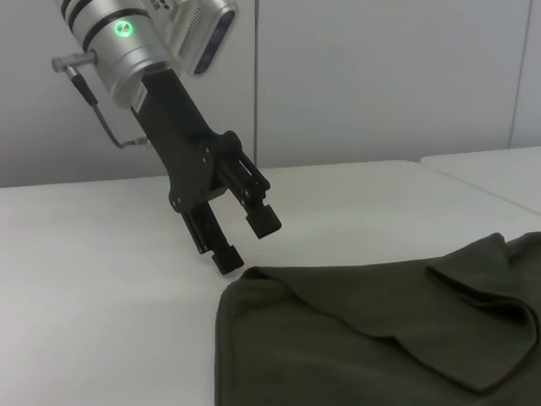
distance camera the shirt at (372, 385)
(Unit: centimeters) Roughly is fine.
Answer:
35
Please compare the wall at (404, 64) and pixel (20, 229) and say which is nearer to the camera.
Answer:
pixel (20, 229)
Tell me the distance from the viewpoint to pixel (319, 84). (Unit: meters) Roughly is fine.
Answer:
0.83
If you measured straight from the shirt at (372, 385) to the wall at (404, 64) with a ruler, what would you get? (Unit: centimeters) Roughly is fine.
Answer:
59
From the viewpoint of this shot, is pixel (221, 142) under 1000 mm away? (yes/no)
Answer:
yes
